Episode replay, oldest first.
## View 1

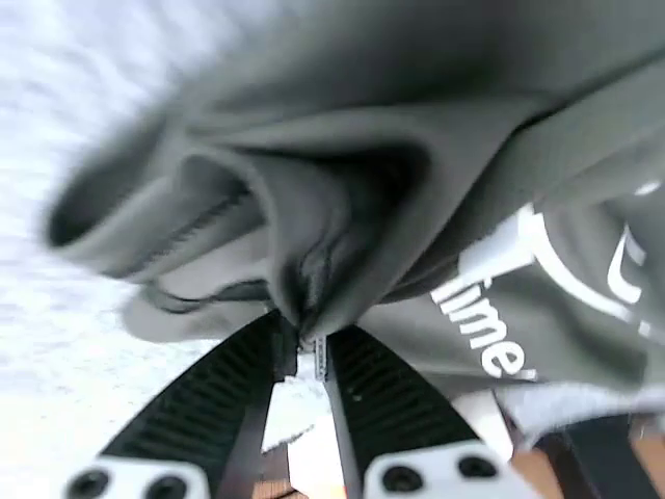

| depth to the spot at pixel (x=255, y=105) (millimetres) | 99 |
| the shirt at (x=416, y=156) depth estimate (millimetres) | 109 |
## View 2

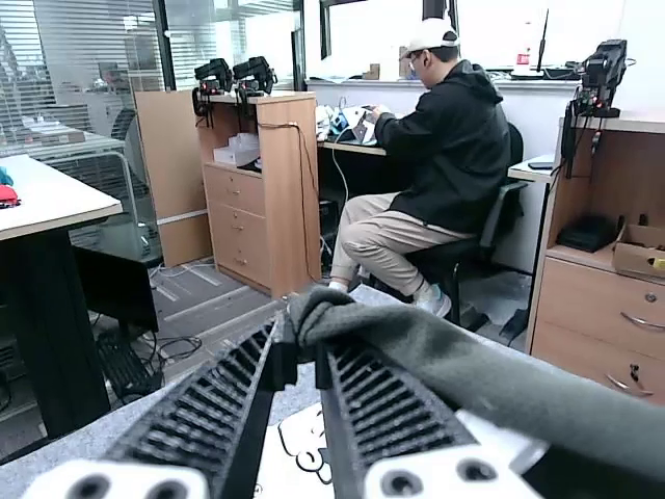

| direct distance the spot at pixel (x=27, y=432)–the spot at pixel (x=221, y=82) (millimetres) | 1565 |
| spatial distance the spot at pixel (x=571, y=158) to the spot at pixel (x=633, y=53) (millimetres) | 855 |
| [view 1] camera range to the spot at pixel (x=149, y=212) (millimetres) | 108 |
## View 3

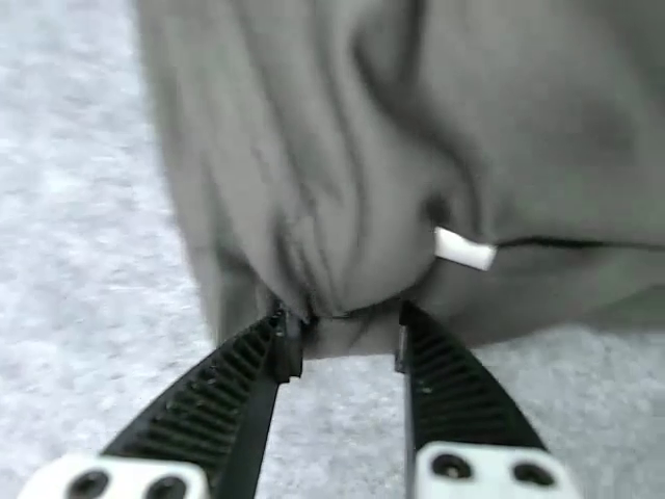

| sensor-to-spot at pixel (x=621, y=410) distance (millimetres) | 133 |
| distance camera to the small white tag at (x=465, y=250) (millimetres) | 118 |
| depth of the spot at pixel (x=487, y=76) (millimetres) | 104 |
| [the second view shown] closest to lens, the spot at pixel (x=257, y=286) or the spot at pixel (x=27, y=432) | spot at pixel (x=27, y=432) |
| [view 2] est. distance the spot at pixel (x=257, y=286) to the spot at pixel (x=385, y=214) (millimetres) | 851 |
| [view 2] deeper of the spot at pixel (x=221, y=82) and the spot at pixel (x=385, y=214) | spot at pixel (x=221, y=82) |
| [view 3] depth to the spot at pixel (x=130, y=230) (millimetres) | 131 |
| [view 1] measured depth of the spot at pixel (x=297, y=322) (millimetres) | 125 |
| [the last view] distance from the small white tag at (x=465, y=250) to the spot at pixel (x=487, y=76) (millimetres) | 41 |
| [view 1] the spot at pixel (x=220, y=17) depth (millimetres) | 89 |
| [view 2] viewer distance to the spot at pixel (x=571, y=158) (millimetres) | 1292 |
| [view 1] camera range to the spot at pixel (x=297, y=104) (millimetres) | 101 |
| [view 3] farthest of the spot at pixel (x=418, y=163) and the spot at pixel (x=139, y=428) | spot at pixel (x=418, y=163) |
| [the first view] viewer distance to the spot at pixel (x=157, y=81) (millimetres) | 95 |
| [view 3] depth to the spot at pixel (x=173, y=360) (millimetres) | 143 |
